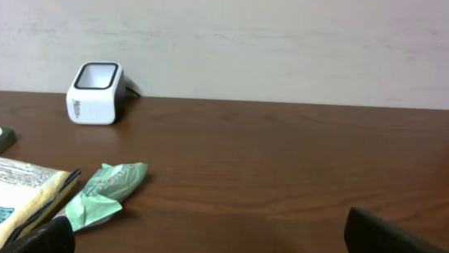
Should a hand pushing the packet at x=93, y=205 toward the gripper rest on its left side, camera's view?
yes

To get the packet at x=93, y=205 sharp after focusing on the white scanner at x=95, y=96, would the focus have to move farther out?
no

